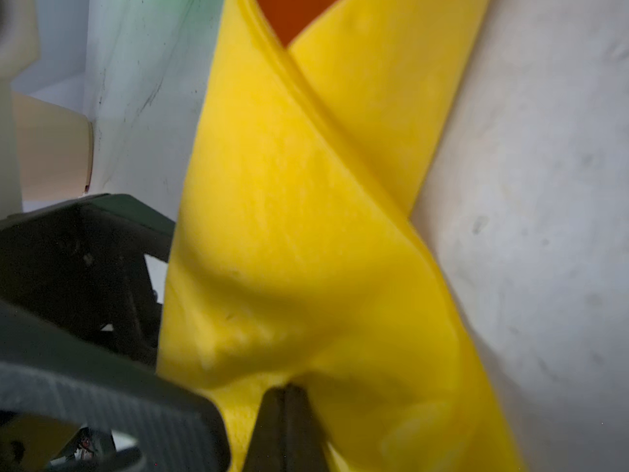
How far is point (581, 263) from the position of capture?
5.5 cm

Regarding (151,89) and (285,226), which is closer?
(285,226)

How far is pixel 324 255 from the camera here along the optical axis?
71mm

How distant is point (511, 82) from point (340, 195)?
0.113ft

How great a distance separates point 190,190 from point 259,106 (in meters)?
0.029

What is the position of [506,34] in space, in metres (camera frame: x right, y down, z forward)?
(0.034, -0.033, 0.060)

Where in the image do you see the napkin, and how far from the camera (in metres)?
(325, 239), 0.069 metres

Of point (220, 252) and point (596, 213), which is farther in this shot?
point (220, 252)

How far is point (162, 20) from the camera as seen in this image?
0.198 metres

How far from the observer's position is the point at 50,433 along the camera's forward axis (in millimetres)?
94

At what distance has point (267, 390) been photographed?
0.091 m

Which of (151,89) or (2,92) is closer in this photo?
(2,92)

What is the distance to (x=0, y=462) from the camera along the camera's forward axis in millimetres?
71

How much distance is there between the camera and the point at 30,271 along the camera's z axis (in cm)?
9.3

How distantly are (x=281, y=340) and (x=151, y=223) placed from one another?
6.1 centimetres

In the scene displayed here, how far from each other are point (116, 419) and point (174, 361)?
0.043 meters

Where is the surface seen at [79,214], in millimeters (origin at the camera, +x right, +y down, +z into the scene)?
(-82, -7, 106)

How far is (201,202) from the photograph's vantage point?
7.8 centimetres
